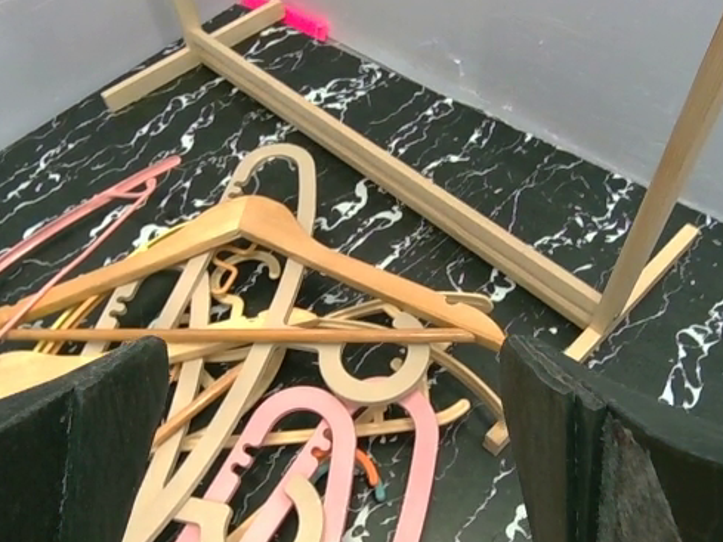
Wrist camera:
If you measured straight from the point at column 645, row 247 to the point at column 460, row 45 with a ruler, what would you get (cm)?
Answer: 36.7 centimetres.
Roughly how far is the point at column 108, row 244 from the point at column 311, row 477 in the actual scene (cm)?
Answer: 34.0 centimetres.
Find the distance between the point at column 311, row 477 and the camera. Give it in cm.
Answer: 38.4 centimetres.
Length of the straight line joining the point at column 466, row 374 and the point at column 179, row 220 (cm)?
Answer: 33.5 centimetres.
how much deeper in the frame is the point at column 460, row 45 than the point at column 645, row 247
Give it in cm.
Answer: 27.5 centimetres.
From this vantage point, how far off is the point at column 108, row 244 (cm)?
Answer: 58.3 centimetres.
